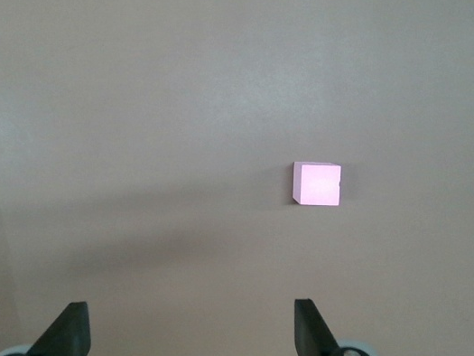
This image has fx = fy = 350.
offset to the pink block at (317, 180), gripper frame: Right 16.8 cm / up 1.3 cm / forward 36.9 cm.
